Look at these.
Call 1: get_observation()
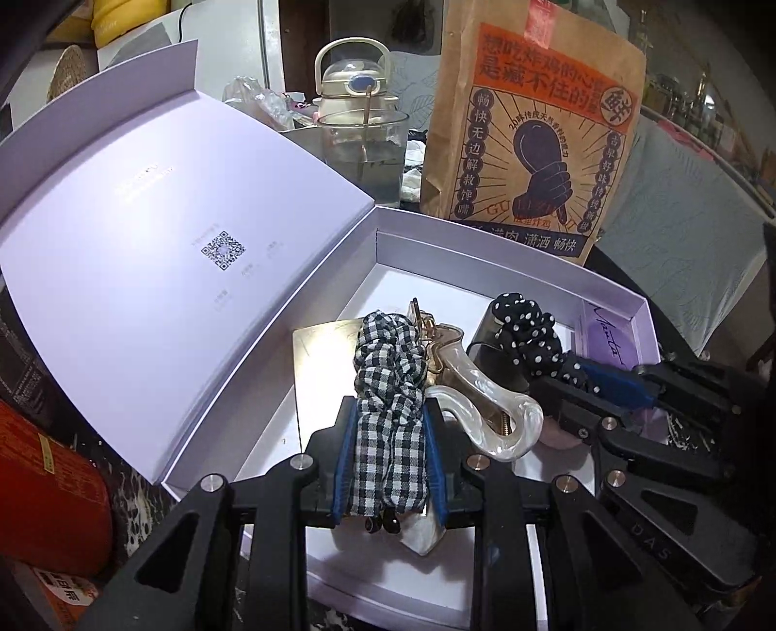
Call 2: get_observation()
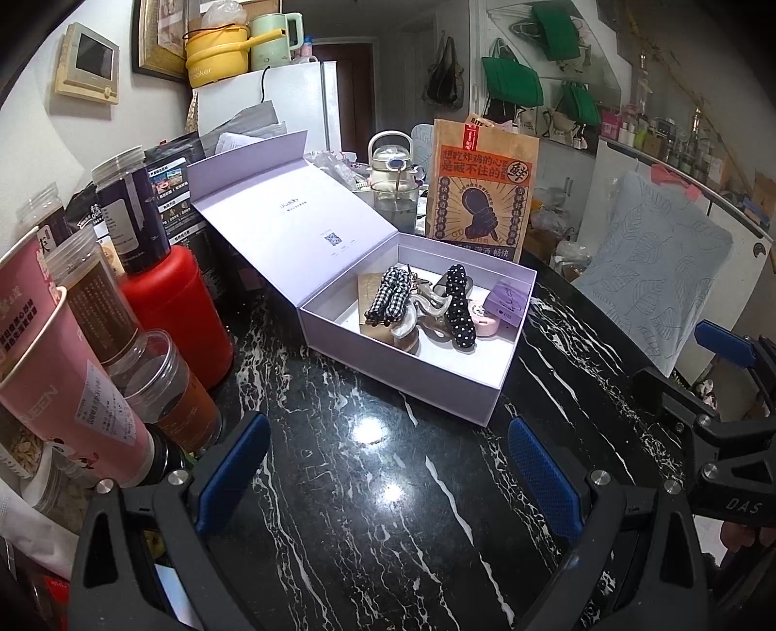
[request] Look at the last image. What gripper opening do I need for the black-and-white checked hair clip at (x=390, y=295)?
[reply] about 3.4 cm
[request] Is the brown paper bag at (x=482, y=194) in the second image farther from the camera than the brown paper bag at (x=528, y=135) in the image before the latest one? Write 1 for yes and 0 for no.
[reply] 1
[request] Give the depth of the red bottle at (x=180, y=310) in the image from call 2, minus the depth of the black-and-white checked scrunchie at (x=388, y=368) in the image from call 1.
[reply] 11.6 cm
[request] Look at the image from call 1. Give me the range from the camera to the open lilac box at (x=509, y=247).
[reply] about 18.7 cm
